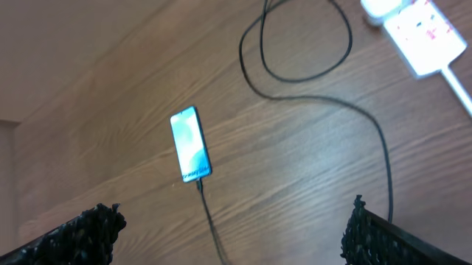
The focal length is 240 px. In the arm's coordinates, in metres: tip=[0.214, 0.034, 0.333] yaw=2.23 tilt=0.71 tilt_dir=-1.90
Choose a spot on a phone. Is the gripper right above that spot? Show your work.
Phone: pixel (190, 146)
Spot straight below the gripper: (322, 178)
Gap right in the picture ~ -0.272 m
Gap up in the picture ~ 0.063 m
Picture right, in the arm's axes = (cos(yaw), sin(yaw)) = (cos(2.23), sin(2.23)) = (-0.612, 0.790)
Picture up, in the arm's axes = (-sin(yaw), cos(yaw)) = (-0.790, -0.612)
Move = gap right * picture right + gap up * picture up = -0.272 * (-0.612, 0.790) + 0.063 * (-0.790, -0.612) = (0.117, -0.253) m
Target = tip + move = (0.214, 0.034) + (0.117, -0.253) = (0.331, -0.219) m
Distance to move = sqrt(0.117**2 + (-0.253)**2) = 0.279 m
Lined up (within 0.02 m)? 0.279 >= 0.02, so no
